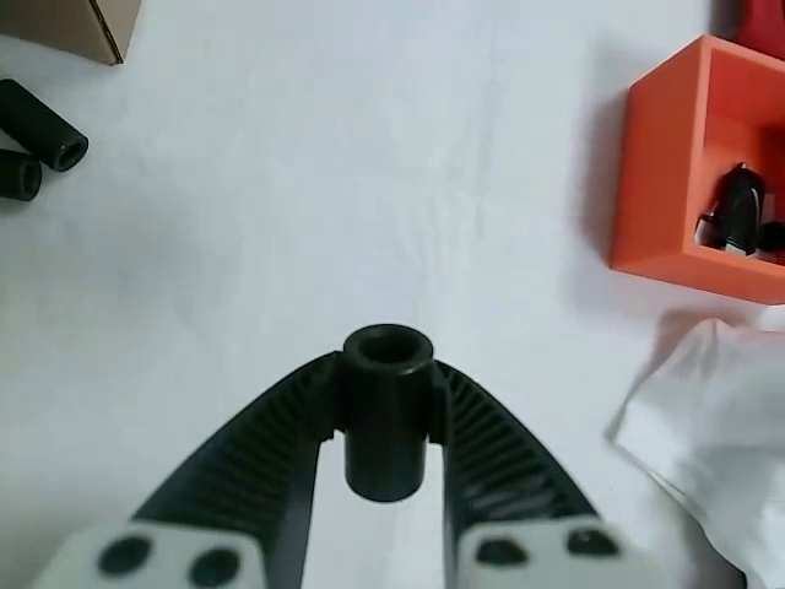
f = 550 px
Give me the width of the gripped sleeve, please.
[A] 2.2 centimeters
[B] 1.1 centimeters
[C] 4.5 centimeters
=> [A]
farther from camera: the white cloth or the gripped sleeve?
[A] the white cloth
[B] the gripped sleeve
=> [A]
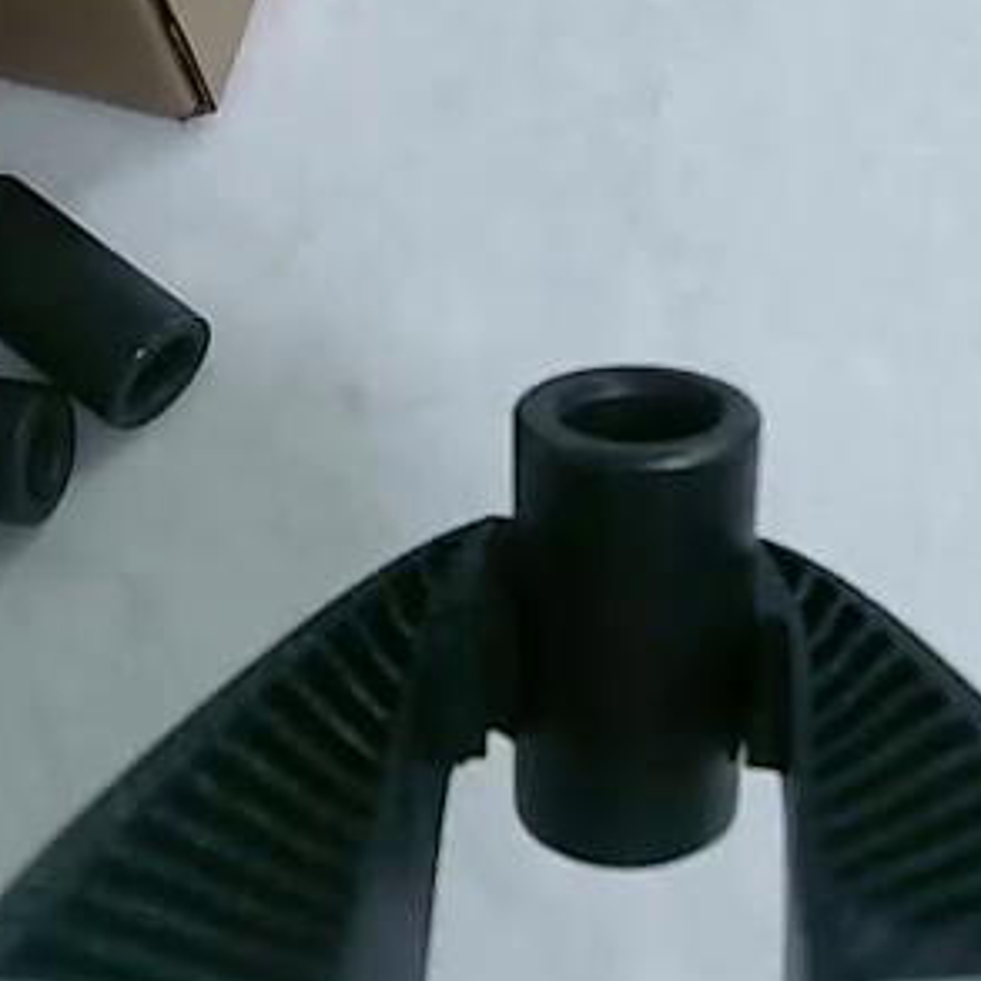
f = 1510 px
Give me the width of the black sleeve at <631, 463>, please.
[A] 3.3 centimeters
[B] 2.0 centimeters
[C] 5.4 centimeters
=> [B]
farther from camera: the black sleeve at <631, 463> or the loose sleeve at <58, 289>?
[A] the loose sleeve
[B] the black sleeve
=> [A]
